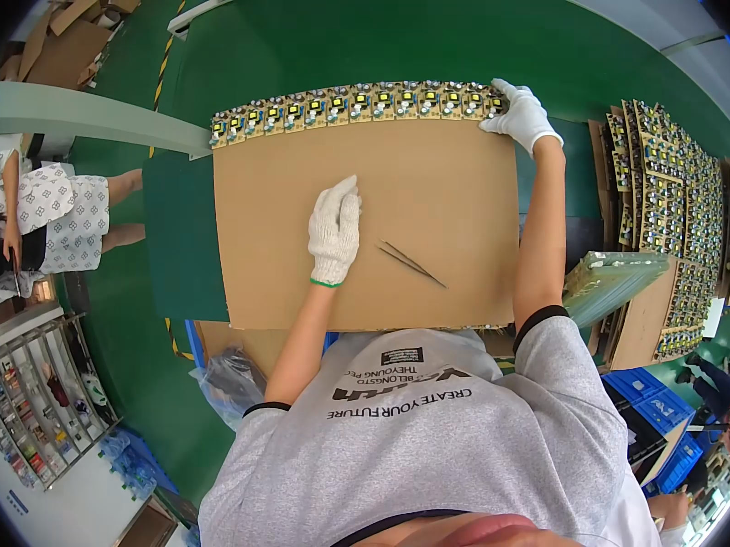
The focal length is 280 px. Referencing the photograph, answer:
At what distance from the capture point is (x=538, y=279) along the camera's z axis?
0.961ft

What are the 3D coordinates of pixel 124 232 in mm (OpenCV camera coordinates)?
(-886, -154, 749)

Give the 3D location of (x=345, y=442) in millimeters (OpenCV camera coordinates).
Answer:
(-17, 144, 210)

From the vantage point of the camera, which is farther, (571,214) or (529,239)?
(571,214)

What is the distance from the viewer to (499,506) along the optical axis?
0.399ft

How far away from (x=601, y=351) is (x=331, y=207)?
23.32 inches

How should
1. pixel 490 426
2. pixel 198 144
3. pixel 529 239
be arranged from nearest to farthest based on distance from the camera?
pixel 490 426 → pixel 529 239 → pixel 198 144

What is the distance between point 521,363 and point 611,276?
0.516 ft

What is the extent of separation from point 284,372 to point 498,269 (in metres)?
0.345

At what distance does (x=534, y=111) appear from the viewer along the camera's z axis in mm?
279

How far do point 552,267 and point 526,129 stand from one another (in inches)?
7.07

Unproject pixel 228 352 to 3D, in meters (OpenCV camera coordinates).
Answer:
(-0.403, 0.232, 0.739)

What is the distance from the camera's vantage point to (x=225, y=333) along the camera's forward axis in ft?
2.610

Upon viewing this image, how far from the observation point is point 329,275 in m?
0.377

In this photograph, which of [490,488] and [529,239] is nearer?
[490,488]

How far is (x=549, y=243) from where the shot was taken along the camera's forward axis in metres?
0.290

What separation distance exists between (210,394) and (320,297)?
70.9cm

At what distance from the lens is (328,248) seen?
1.185ft

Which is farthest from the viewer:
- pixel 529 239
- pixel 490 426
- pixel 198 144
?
pixel 198 144

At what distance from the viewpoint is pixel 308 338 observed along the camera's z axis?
35.8cm

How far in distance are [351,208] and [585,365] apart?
318mm

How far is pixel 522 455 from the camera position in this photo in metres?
0.151

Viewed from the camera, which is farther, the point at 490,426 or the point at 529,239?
the point at 529,239
